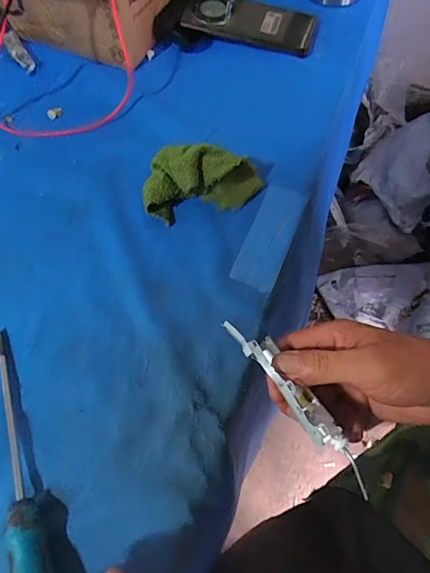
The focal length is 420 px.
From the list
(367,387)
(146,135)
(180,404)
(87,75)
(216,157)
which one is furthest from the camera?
(87,75)

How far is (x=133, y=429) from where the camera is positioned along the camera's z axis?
32.8 cm

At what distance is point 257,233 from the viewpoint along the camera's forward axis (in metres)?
0.403

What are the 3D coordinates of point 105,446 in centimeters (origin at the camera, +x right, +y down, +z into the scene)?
(-8.5, 12.3, 32.4)

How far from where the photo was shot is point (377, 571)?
0.315m

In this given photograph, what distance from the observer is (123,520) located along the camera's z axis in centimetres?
29.9

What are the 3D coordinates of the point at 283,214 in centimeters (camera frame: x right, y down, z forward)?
(6.7, -7.0, 41.3)

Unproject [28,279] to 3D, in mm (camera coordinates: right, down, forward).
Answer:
(-179, -7, 402)

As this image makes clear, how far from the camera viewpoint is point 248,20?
518 mm

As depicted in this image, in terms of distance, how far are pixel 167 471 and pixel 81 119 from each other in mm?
397

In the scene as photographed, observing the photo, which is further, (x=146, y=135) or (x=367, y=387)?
(x=146, y=135)

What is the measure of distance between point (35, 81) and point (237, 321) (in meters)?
0.409

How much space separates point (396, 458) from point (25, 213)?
42.9 cm

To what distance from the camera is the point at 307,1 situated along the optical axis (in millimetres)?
554

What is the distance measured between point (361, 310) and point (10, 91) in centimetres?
83.8

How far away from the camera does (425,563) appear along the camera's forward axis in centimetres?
30.9

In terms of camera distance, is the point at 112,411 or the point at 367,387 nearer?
the point at 367,387

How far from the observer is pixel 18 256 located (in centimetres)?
41.8

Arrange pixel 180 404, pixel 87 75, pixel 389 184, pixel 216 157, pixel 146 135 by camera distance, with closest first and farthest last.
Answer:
pixel 180 404, pixel 216 157, pixel 146 135, pixel 87 75, pixel 389 184

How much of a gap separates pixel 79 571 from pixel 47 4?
565 millimetres

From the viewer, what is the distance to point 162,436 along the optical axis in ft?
1.067

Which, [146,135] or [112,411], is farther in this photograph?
[146,135]

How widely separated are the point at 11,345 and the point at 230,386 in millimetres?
196
